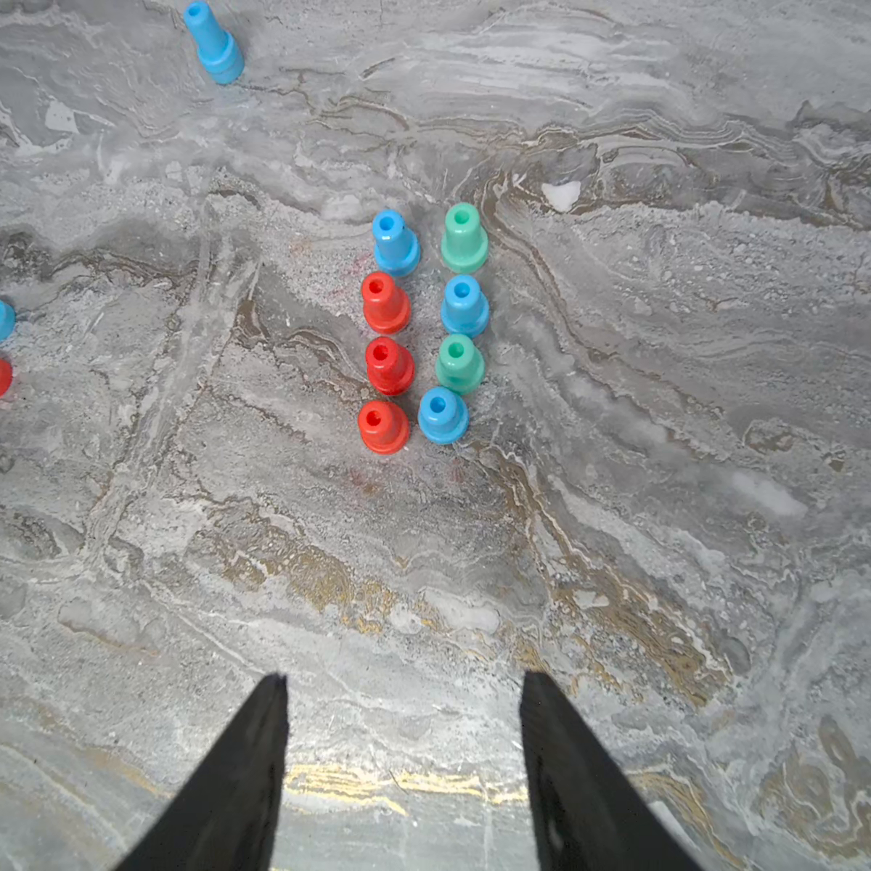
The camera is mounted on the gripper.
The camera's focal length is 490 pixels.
Looking down the gripper's axis, how far ahead of the tips is the round blue plastic cap seen at column 441, row 406? (in m) A rough figure will do.
Answer:
0.15
Lateral offset direction of the round blue plastic cap seen at column 441, row 406 relative to the TCP: left or right?
Answer:
right
Given the gripper's current pointing direction, how far ahead of the fingertips is the small blue plastic stamp seen at column 398, row 243? (in m) A rough figure will do.
Answer:
0.21
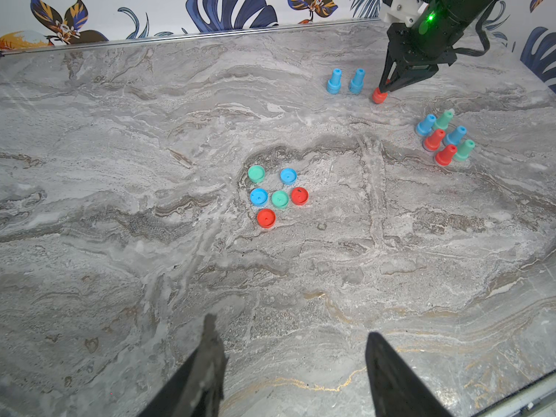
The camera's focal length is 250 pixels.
Looking down the gripper's axis, how far ahead of the tips is the outer red cap seen at column 267, row 216? (in m) A rough figure will do.
Answer:
0.25
Lateral offset direction of the green cap seen at column 257, row 173 relative to the TCP: left or right?
Answer:
left
Given the gripper's current pointing direction, how far ahead of the fingertips is the red round cap seen at column 298, row 195? (in m) A rough figure will do.
Answer:
0.28
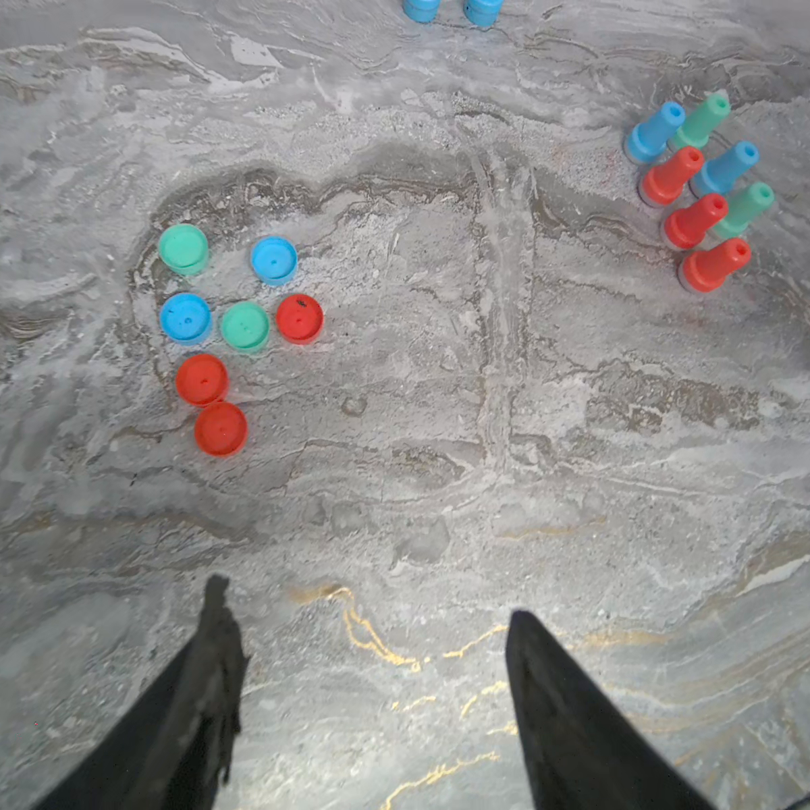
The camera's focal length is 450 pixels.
Looking down the gripper's axis, how far ahead of the tips is the outer red cap seen at column 219, row 423? (in m) A rough figure will do.
Answer:
0.14
Lateral offset direction of the blue cap seen at column 187, row 316 relative to the TCP: left or right?
Answer:
left
Given the gripper's current pointing direction, how far ahead of the fingertips is the blue cap seen at column 187, row 316? (in m) A rough figure will do.
Answer:
0.18
